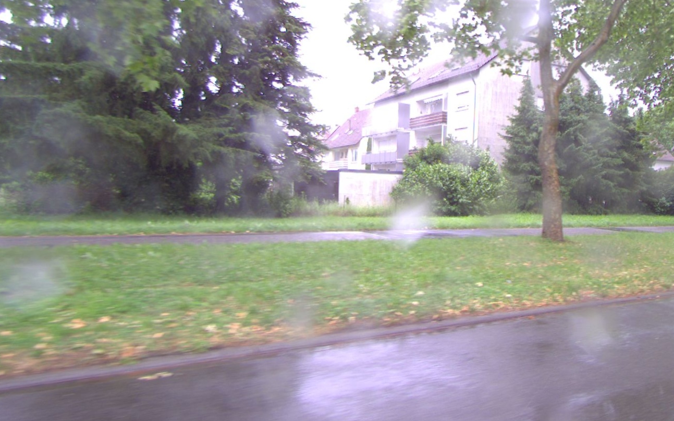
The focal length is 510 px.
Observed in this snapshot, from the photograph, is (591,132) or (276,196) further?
(591,132)

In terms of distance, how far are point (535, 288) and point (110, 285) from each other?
18.7 feet

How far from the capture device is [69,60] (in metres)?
18.4

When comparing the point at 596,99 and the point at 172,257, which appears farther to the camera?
the point at 596,99

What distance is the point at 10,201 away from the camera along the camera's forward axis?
20.8m

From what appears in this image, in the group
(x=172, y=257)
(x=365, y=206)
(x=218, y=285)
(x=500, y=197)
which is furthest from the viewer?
(x=500, y=197)

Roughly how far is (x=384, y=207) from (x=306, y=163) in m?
6.48

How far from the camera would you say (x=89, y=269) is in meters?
7.26

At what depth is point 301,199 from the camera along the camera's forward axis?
2621cm

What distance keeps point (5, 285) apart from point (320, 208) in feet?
65.9

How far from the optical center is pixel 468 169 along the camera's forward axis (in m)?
29.5

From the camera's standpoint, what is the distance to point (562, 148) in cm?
3421

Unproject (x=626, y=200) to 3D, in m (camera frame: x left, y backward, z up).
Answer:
(-22.04, -37.18, 0.71)

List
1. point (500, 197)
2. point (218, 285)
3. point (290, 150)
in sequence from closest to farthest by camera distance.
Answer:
1. point (218, 285)
2. point (290, 150)
3. point (500, 197)

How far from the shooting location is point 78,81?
17859mm

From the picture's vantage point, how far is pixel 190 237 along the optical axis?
465 inches

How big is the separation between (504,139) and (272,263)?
34.6m

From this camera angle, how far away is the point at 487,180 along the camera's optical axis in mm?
30254

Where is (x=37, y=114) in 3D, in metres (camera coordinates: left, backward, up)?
(8.90, -16.22, 2.77)

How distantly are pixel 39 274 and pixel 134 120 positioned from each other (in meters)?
12.5

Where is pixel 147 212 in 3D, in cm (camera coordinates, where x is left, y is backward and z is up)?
(712, -2028, -8)

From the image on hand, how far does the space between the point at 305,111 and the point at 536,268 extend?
56.0 ft
